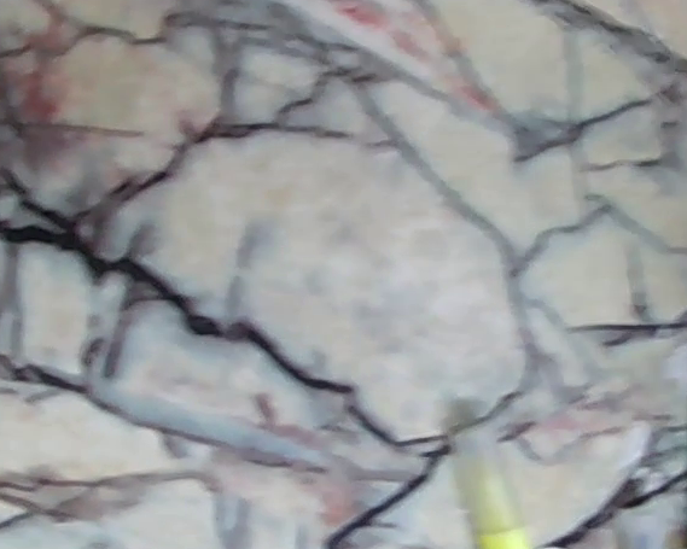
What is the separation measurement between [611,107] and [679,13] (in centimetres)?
8.1

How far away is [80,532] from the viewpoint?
0.648 ft

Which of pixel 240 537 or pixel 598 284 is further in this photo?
pixel 598 284

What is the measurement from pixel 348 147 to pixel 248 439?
9.4cm

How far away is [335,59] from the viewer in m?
0.250

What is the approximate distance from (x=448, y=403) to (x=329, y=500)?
0.051 metres

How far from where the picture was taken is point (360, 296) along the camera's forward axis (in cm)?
24.5

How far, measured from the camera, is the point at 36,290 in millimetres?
200

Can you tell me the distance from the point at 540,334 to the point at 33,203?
17.4 cm

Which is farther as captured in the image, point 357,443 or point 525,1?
point 525,1

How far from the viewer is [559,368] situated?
0.920 feet

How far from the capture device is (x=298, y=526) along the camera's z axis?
0.747 ft

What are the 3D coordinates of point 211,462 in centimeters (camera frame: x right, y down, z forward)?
(-3.7, 5.2, 21.8)

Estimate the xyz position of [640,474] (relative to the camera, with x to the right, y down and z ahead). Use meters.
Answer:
(0.115, 0.080, 0.296)

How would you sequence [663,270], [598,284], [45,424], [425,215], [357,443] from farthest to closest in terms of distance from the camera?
[663,270], [598,284], [425,215], [357,443], [45,424]

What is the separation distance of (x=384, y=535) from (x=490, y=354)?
7.1 centimetres

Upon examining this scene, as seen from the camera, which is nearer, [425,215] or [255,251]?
[255,251]

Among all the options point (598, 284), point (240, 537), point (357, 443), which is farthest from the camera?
point (598, 284)

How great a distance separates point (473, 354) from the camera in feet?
0.865

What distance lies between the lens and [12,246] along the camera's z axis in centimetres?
19.8

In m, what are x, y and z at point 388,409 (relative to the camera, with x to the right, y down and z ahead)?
(0.013, 0.041, 0.245)

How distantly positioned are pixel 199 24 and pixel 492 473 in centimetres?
16.7

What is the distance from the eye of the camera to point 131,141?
21.6 centimetres
